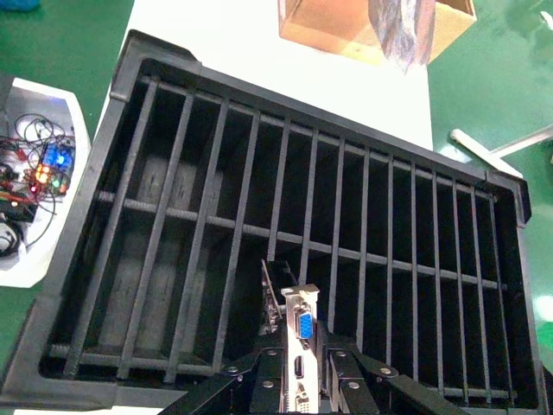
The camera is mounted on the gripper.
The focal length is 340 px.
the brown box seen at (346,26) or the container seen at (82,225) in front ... The container.
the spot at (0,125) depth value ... 90.8 cm.
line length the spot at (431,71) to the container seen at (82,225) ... 210.5 cm.
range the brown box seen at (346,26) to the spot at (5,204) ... 85.4 cm.
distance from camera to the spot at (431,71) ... 192.1 cm.
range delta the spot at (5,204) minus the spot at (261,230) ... 42.9 cm.
